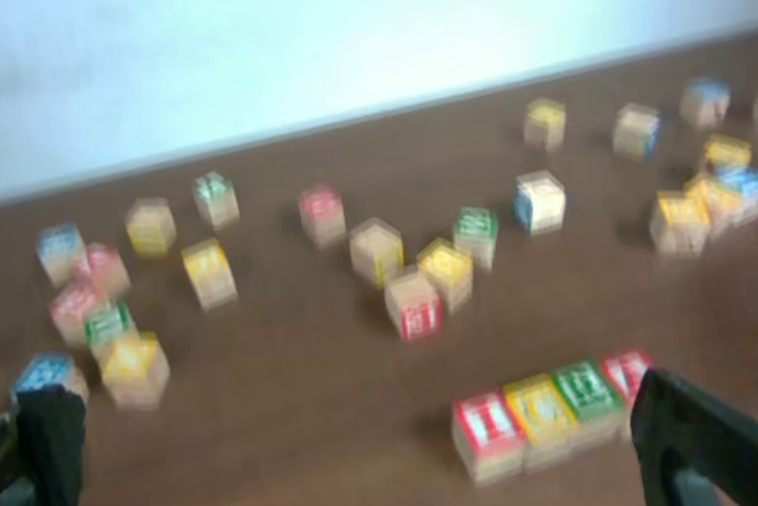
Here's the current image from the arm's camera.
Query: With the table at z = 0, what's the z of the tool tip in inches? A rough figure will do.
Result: 9 in.
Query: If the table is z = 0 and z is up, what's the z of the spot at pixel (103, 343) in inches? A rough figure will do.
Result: 1 in.
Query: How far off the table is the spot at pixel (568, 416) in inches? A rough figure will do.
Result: 1 in.
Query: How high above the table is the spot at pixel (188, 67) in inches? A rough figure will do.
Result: 4 in.
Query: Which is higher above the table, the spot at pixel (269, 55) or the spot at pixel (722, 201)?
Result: The spot at pixel (269, 55).
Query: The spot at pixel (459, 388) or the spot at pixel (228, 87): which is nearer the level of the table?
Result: The spot at pixel (459, 388).
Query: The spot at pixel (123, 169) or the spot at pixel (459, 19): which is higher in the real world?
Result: The spot at pixel (459, 19).
